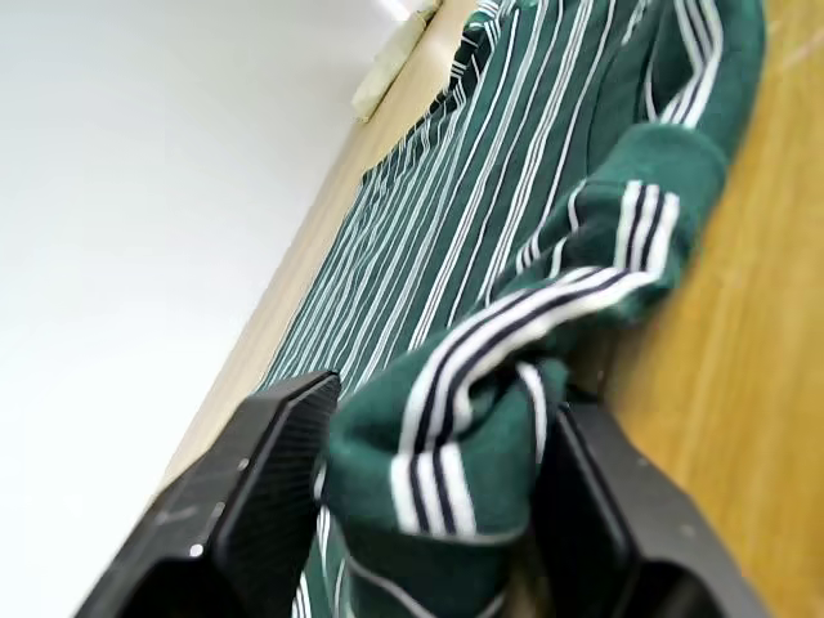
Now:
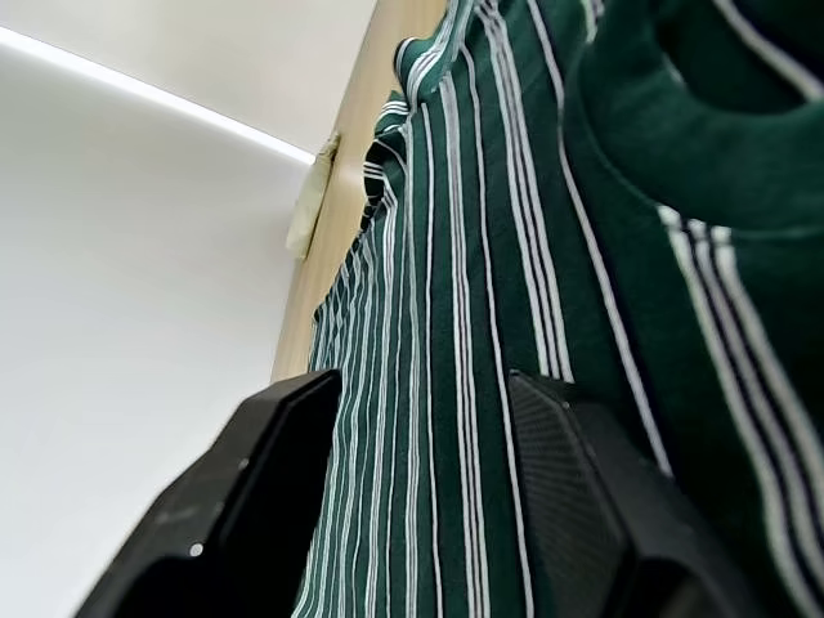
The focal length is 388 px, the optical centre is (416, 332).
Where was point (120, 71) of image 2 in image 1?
out of view
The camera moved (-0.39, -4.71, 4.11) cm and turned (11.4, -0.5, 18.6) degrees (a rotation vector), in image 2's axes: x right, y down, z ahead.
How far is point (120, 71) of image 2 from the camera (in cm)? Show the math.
Same point in image 1: out of view, so can't triangulate
Estimated depth ≈ 77.7 cm
